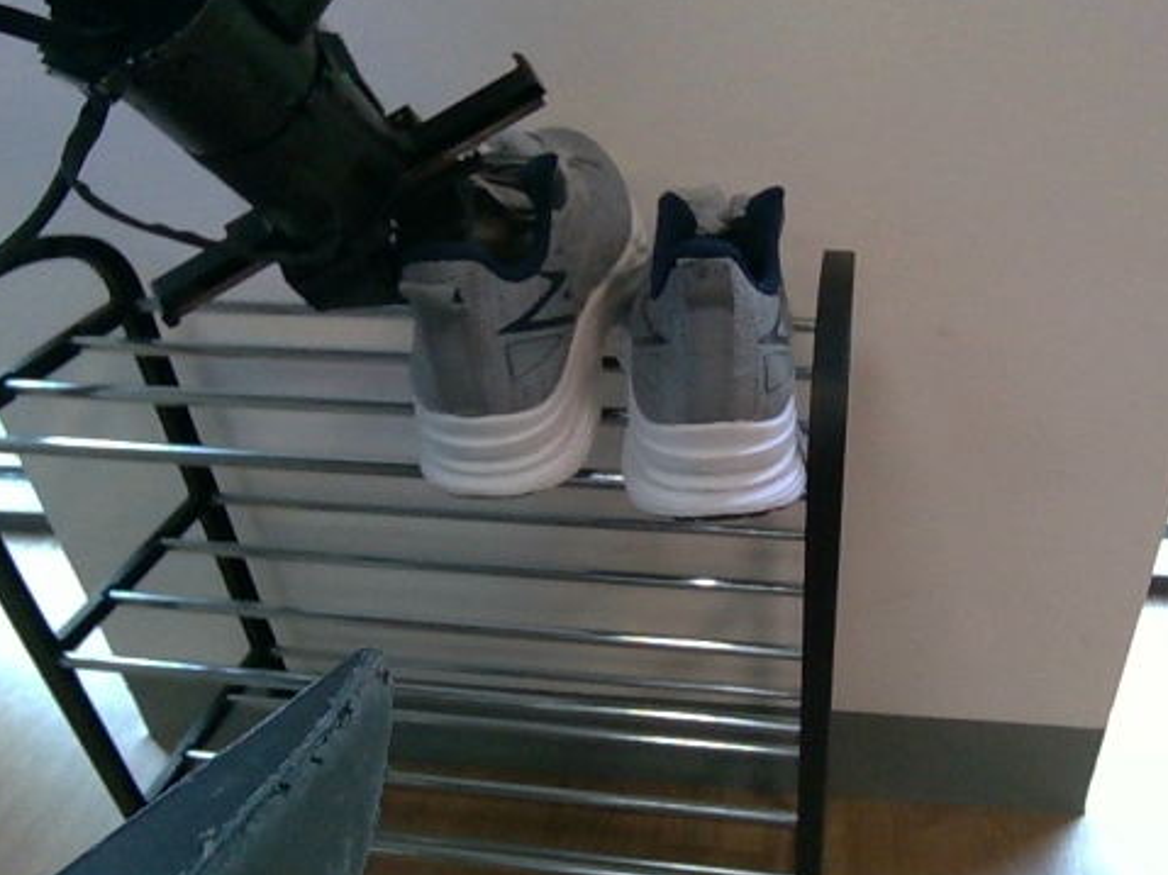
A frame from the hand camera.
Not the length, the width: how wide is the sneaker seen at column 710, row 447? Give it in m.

0.069

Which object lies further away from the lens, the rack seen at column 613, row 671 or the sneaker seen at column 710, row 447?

rack

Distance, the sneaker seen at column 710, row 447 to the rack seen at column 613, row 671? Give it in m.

0.475

